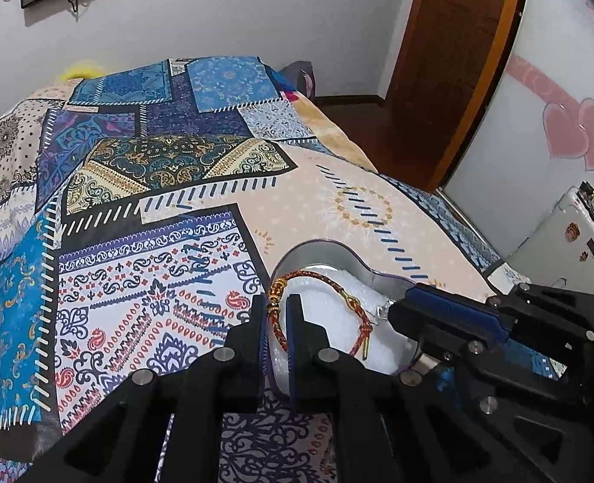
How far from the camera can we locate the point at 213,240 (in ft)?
0.677

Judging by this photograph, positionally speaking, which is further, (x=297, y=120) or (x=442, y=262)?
(x=297, y=120)

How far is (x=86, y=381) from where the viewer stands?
0.113 meters

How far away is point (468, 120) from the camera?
33.22 inches

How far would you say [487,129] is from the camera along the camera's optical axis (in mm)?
815

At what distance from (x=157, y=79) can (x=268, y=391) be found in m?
0.701

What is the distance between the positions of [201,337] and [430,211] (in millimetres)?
239

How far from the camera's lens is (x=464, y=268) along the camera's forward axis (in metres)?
0.198

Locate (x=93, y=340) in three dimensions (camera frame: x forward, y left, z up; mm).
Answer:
(135, 140, -70)

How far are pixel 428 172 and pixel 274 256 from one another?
5.197 ft

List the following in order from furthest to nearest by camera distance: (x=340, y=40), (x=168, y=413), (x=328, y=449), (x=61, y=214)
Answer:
(x=340, y=40)
(x=61, y=214)
(x=328, y=449)
(x=168, y=413)

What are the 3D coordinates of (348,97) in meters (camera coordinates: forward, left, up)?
(1.803, -0.414, 1.093)

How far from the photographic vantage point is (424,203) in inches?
10.29

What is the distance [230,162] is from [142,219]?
0.106 meters

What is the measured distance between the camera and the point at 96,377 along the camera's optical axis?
0.390 ft

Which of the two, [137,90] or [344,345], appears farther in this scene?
[137,90]

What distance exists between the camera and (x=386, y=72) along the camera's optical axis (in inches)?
67.79

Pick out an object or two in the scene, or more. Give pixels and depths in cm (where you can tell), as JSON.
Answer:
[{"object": "red-and-gold braided bracelet", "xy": [312, 280]}, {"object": "heart-shaped tin", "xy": [382, 280], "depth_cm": 15.8}]
